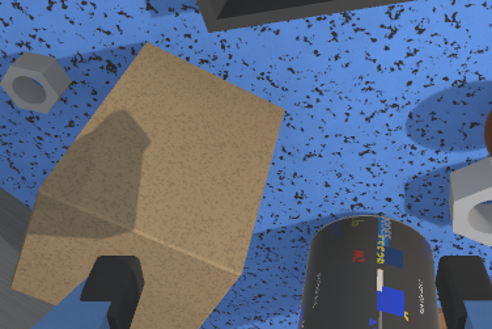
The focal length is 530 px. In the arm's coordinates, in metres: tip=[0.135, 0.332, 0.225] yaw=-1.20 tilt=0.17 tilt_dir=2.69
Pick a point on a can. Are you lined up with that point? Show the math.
Can: at (368, 321)
Where the gripper would land: (337, 1)
Gap right in the image ≈ 0.024 m
Gap up in the image ≈ -0.127 m
Image right, in the arm's axes = (cos(yaw), sin(yaw)) = (cos(-1.20), sin(-1.20)) = (0.362, -0.932)
Image up, in the arm's axes = (-sin(yaw), cos(yaw)) = (0.932, 0.362)
Move = gap right * image right + gap up * image up = 0.024 * (0.362, -0.932) + (-0.127) * (0.932, 0.362) = (-0.110, -0.068) m
New position = tip + move = (0.135, 0.332) + (-0.110, -0.068) = (0.025, 0.264) m
Length of the move = sqrt((-0.110)^2 + (-0.068)^2) = 0.129 m
Lined up (within 0.02 m)? 0.129 >= 0.02, so no
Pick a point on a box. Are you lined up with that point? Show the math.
Box: at (156, 194)
Where the gripper would land: (337, 1)
Gap right in the image ≈ -0.058 m
Gap up in the image ≈ -0.043 m
Image right, in the arm's axes = (cos(yaw), sin(yaw)) = (cos(-1.20), sin(-1.20)) = (0.362, -0.932)
Image up, in the arm's axes = (-sin(yaw), cos(yaw)) = (0.932, 0.362)
Move = gap right * image right + gap up * image up = -0.058 * (0.362, -0.932) + (-0.043) * (0.932, 0.362) = (-0.061, 0.038) m
New position = tip + move = (0.135, 0.332) + (-0.061, 0.038) = (0.074, 0.370) m
Length of the move = sqrt((-0.061)^2 + 0.038^2) = 0.072 m
Lined up (within 0.02 m)? 0.072 >= 0.02, so no
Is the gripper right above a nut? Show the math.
Nut: at (490, 215)
Where the gripper would land: (337, 1)
Gap right in the image ≈ 0.085 m
Gap up in the image ≈ -0.113 m
Image right, in the arm's axes = (cos(yaw), sin(yaw)) = (cos(-1.20), sin(-1.20)) = (0.362, -0.932)
Image up, in the arm's axes = (-sin(yaw), cos(yaw)) = (0.932, 0.362)
Move = gap right * image right + gap up * image up = 0.085 * (0.362, -0.932) + (-0.113) * (0.932, 0.362) = (-0.075, -0.120) m
New position = tip + move = (0.135, 0.332) + (-0.075, -0.120) = (0.060, 0.212) m
Length of the move = sqrt((-0.075)^2 + (-0.120)^2) = 0.142 m
Lined up (within 0.02 m)? 0.142 >= 0.02, so no
